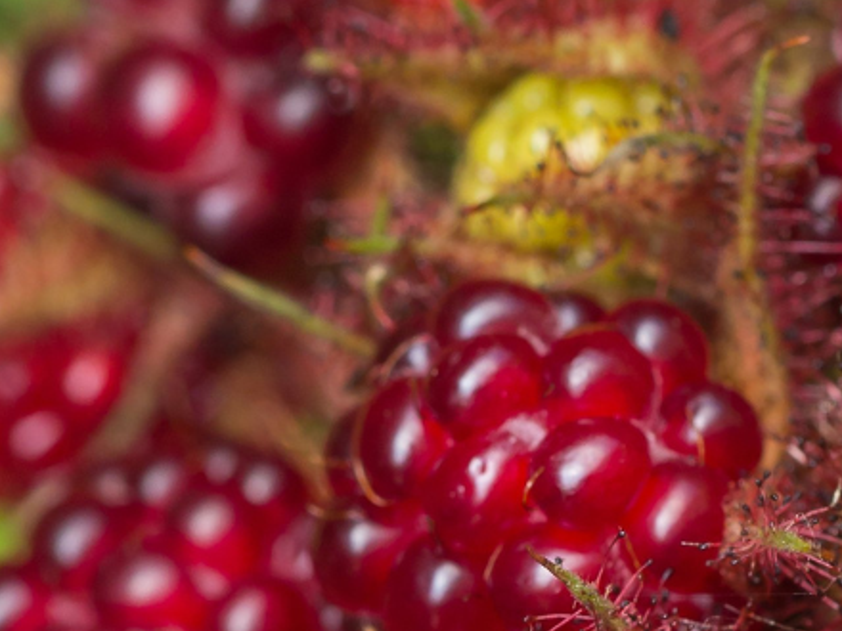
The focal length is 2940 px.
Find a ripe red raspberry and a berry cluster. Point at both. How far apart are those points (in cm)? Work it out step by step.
Ripe red raspberry: pixel (527, 482), depth ≈ 7.8 cm
Berry cluster: pixel (720, 620), depth ≈ 8.0 cm
Offset in the image plane ≈ 0.6 cm
Depth offset = 8.0 - 7.8 = 0.2 cm
Total distance = √(offset in the image plane² + depth offset²) = √(0.6² + 0.2²) = 0.6 cm
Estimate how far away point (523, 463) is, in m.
0.08
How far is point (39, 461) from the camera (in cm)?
10.3
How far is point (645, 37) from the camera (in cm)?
8.8
